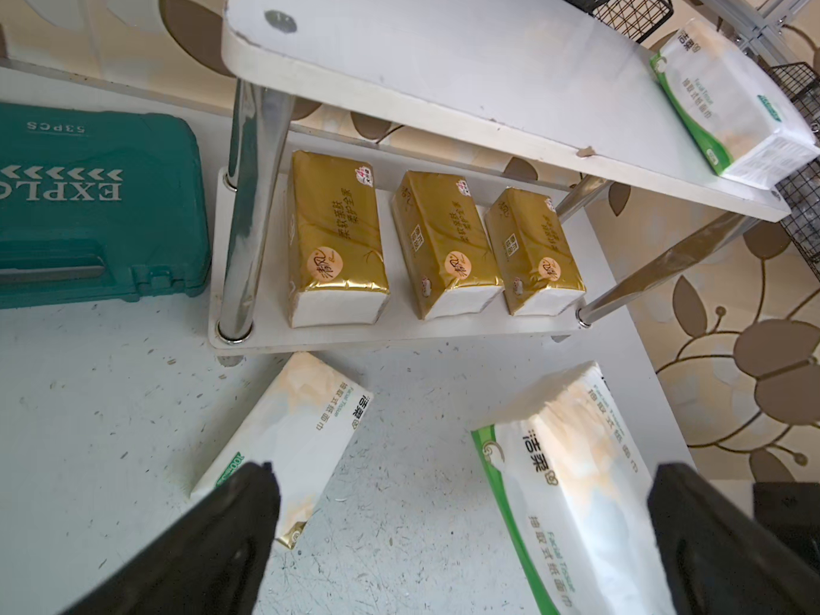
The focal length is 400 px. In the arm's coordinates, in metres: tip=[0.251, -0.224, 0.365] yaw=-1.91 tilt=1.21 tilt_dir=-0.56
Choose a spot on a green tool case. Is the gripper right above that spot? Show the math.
Green tool case: at (40, 198)
Going straight down, the gripper lands at: (249, 565)
Gap right in the image ≈ -0.247 m
Gap up in the image ≈ 0.229 m
Image right, in the arm's axes = (cos(yaw), sin(yaw)) = (cos(-1.91), sin(-1.91)) = (-0.333, -0.943)
Image up, in the arm's axes = (-sin(yaw), cos(yaw)) = (0.943, -0.333)
Move = gap right · image right + gap up · image up = -0.247 · (-0.333, -0.943) + 0.229 · (0.943, -0.333) = (0.298, 0.157) m
Goal = tip + move = (0.251, -0.224) + (0.298, 0.157) = (0.549, -0.067) m
Distance to move = √(0.298² + 0.157²) = 0.337 m
Lined up (within 0.02 m)? 0.337 ≥ 0.02, so no
